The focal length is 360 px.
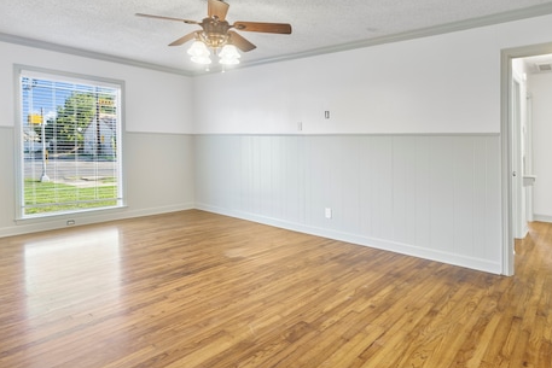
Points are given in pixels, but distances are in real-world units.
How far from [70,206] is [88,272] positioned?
2.29 m

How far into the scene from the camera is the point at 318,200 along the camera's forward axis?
5184mm

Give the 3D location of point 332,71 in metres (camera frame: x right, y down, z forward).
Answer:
(0.77, -1.56, 4.89)

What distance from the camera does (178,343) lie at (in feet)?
7.85

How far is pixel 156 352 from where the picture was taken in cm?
227

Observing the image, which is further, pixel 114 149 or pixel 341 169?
pixel 114 149

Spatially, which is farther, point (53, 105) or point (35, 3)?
point (53, 105)

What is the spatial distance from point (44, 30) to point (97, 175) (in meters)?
2.31

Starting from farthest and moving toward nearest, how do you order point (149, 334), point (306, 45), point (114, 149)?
point (114, 149) → point (306, 45) → point (149, 334)

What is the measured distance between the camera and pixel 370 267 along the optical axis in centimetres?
393

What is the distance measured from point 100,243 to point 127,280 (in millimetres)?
1476

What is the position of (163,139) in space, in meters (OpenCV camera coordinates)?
(-2.10, -0.85, 6.55)

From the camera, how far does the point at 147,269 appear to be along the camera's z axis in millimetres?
3708

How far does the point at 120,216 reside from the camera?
236 inches

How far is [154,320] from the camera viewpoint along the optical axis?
2678mm

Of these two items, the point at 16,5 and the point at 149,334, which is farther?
the point at 16,5

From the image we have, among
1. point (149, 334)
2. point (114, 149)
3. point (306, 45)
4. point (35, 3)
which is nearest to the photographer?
point (149, 334)

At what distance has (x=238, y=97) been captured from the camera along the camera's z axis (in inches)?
241

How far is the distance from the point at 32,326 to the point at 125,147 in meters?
3.88

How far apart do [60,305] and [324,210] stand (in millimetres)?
3340

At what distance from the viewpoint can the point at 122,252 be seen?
13.9 ft

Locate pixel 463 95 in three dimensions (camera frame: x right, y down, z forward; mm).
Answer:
(2000, -959, 3898)

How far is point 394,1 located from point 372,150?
70.6 inches
